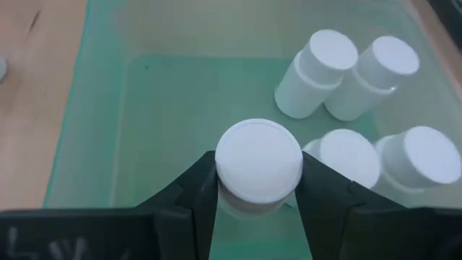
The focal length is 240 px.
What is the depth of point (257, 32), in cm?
25.6
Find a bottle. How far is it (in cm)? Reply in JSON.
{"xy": [326, 58], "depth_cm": 15.7}
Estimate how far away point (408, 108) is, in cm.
24.4
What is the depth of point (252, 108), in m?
0.213
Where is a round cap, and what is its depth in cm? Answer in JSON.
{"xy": [258, 157], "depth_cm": 9.4}
